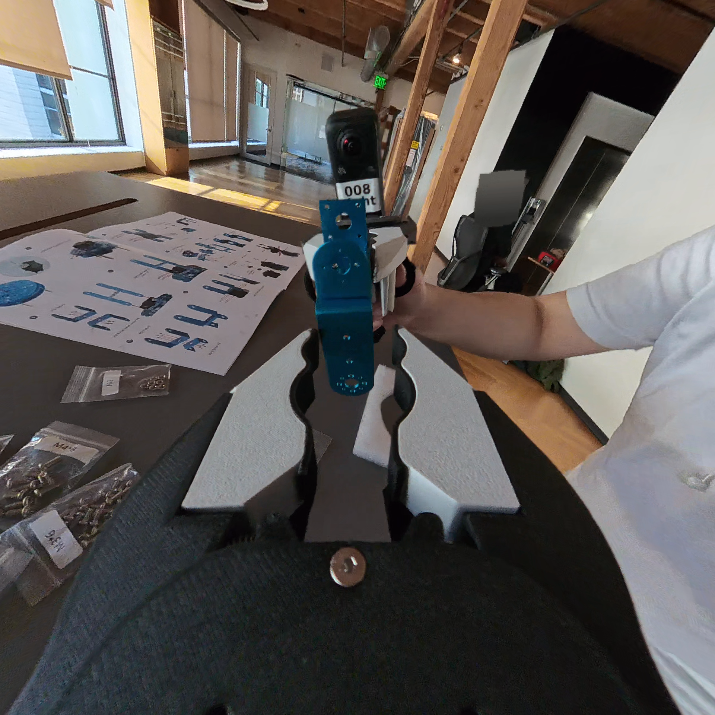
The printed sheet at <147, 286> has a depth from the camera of 34 cm.
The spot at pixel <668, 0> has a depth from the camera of 276 cm.
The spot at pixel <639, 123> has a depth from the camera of 362 cm.
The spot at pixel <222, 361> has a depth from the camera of 29 cm.
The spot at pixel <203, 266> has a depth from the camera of 43 cm.
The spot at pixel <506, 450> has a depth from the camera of 7 cm.
